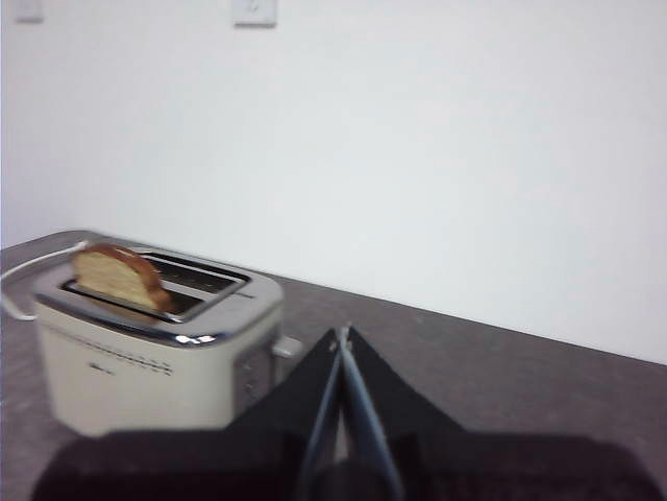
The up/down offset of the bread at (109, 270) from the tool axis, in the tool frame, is 114 mm down.
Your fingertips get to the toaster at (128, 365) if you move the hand 198 mm to the left, 187 mm down and 265 mm forward.
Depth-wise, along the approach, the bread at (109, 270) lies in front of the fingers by 318 mm.
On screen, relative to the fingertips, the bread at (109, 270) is higher.
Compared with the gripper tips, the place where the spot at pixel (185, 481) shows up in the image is lower.
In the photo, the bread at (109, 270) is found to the left of the gripper.
